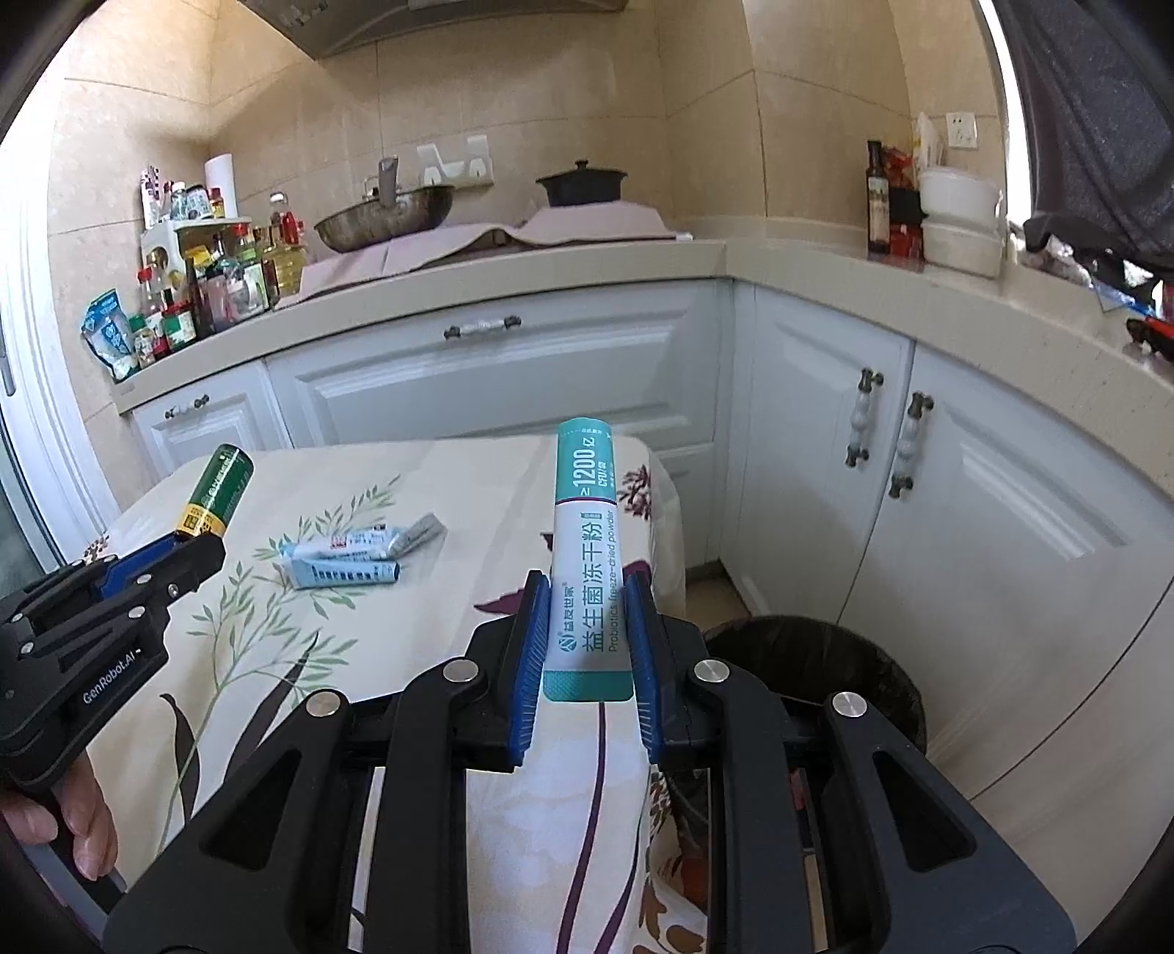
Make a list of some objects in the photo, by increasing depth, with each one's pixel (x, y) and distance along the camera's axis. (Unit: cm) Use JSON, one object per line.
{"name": "blue toothpaste tube", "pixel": [588, 659], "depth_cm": 11.2}
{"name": "blue toothpaste tube", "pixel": [304, 573], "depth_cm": 28.2}
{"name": "black trash bin", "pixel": [806, 660], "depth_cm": 43.3}
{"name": "seasoning bottle", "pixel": [877, 186], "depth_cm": 58.6}
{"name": "seasoning bottle", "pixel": [264, 243], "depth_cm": 73.7}
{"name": "pink cloth", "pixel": [615, 221], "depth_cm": 73.7}
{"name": "black cooking pot", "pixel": [583, 185], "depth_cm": 79.1}

